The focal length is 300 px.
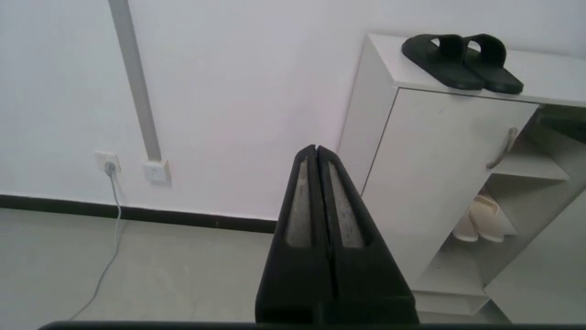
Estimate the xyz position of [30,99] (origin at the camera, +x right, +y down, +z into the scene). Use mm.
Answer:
(-749, -199, 857)

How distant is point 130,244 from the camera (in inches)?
42.83

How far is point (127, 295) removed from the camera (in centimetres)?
97.0

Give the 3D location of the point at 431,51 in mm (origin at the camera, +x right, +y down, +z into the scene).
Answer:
(283, -231, 585)

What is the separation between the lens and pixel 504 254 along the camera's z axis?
89.2 centimetres

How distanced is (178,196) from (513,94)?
3.312 feet

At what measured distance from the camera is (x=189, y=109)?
2.868 feet

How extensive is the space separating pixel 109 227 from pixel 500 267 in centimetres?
135.3

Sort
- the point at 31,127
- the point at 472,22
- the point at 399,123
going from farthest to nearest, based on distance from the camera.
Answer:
the point at 31,127, the point at 472,22, the point at 399,123

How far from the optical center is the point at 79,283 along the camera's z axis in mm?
976

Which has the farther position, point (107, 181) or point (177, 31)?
point (107, 181)

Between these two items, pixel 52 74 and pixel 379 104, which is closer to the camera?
pixel 379 104

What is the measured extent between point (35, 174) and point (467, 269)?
60.79 inches

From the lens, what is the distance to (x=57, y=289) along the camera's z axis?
3.140 feet

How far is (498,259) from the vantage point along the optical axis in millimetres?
914

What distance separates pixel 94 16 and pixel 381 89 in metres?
0.707

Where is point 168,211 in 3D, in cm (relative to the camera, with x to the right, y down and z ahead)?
(-45.9, 16.2, 112.6)

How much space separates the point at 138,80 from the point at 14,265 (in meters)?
0.782

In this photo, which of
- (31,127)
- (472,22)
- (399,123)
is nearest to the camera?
(399,123)

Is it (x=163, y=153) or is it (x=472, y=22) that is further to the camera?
(x=163, y=153)

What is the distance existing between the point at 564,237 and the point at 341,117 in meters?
0.647

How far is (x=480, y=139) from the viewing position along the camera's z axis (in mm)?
581

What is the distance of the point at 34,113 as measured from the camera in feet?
2.900
